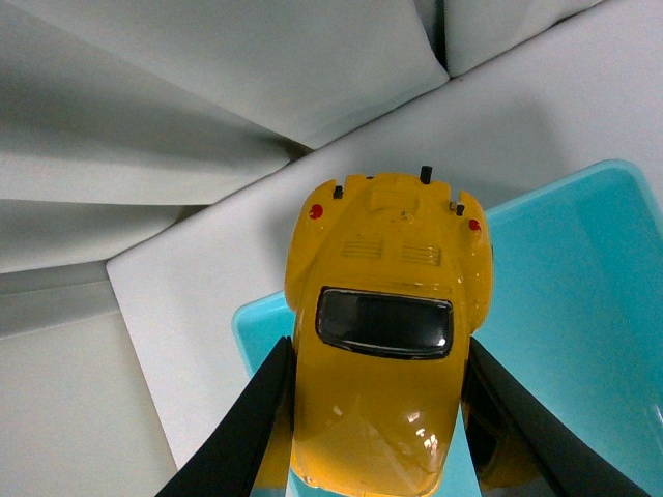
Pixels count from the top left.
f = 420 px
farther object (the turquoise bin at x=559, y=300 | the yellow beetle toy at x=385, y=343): turquoise bin
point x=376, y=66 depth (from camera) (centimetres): 21.1
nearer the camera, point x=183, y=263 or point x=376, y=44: point x=376, y=44
